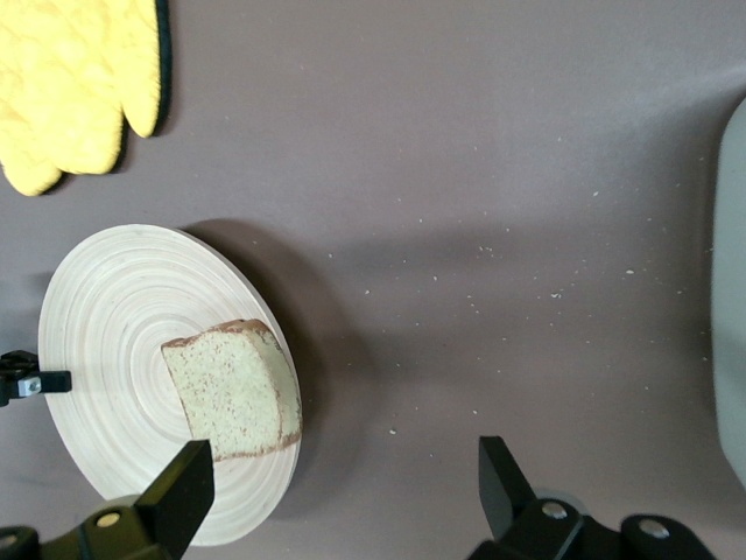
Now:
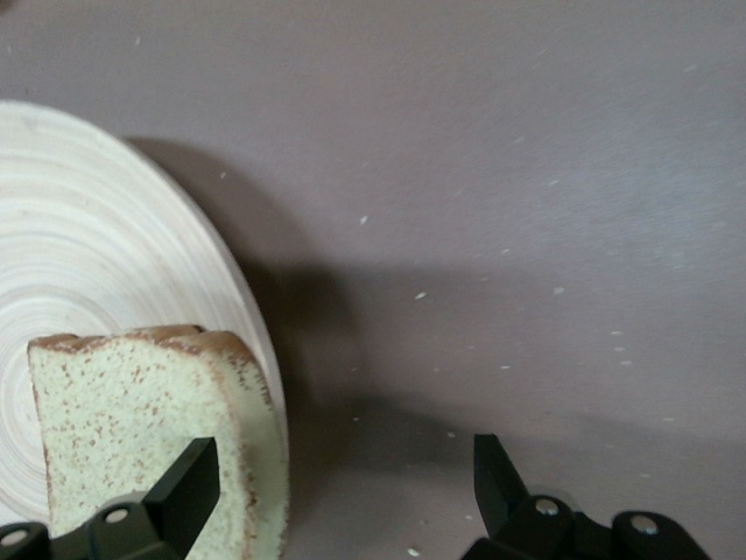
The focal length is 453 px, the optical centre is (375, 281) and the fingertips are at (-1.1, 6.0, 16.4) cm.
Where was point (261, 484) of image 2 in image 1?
[281, 387]
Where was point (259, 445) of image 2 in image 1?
[277, 369]
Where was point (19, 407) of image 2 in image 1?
[161, 384]
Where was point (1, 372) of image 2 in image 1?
[148, 366]
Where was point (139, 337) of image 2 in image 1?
[214, 330]
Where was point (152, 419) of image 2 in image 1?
[228, 369]
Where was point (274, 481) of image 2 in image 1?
[288, 385]
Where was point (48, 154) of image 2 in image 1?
[149, 246]
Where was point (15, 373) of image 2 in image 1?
[156, 365]
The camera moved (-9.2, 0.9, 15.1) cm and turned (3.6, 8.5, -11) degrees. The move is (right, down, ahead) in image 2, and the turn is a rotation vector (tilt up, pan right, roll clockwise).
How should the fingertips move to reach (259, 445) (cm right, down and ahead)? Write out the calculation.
Same point in image 1: (277, 369)
Lens distortion: small
With the camera's turn undone = (277, 369) rotated by (-3.6, -8.5, 11) degrees = (183, 375)
Parallax in x = 183 - 259 = -76 px
Pixels from centre = 183 - 375 = -192 px
Depth = (focal length * move right - pixels from centre * move ahead) / parallax = (453 * (-9.2) - (-192) * 15.1) / (-76) = (-4167.6 - (-2899.2)) / (-76) = -1268.4 / (-76) = 16.7 cm
Right of the camera = (x - centre x) * depth / focal length = (259 - 375) * 16.7 / 453 = -4.3 cm
Down from the camera = (y - centre y) * depth / focal length = (445 - 281) * 16.7 / 453 = 6.0 cm
From the fingertips = (right, down, depth) - fingertips = (-4.3, 6.0, 16.7) - (-1.1, 6.0, 16.4) = (-3.2, 0.0, 0.3) cm
If I closed now, would that point be between the fingertips? maybe
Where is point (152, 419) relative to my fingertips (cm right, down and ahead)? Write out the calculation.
Same point in image 1: (228, 369)
Lens distortion: small
With the camera's turn undone = (228, 369) rotated by (-3.6, -8.5, 11) degrees = (129, 367)
Parallax in y = 367 - 419 = -52 px
Pixels from centre = 367 - 281 = 86 px
Depth = (focal length * move down - pixels from centre * move ahead) / parallax = (453 * 0.9 - 86 * 15.1) / (-52) = (407.7 - 1298.6) / (-52) = -890.9 / (-52) = 17.1 cm
Right of the camera = (x - centre x) * depth / focal length = (152 - 375) * 17.1 / 453 = -8.4 cm
Down from the camera = (y - centre y) * depth / focal length = (419 - 281) * 17.1 / 453 = 5.2 cm
From the fingertips = (right, down, depth) - fingertips = (-8.4, 5.2, 17.1) - (-1.1, 6.0, 16.4) = (-7.3, -0.8, 0.7) cm
If I closed now, would that point be between the fingertips? no
